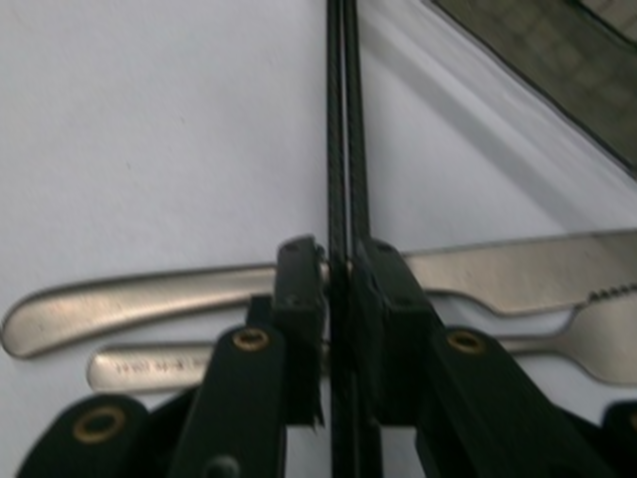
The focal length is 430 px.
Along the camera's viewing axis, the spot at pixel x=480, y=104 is 0.15 metres out.
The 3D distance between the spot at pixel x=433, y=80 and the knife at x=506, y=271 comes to 0.07 metres.
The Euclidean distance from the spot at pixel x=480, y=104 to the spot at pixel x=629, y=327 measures 0.08 metres.
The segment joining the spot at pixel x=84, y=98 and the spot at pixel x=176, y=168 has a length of 0.04 metres.
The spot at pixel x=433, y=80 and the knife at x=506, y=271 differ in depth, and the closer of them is the knife at x=506, y=271.
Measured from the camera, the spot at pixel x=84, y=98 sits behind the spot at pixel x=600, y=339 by 0.02 metres.
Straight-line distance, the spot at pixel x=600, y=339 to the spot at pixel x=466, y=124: 0.07 metres.
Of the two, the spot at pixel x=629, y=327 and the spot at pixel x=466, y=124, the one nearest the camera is the spot at pixel x=629, y=327.
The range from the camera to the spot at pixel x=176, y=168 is 0.14 metres.
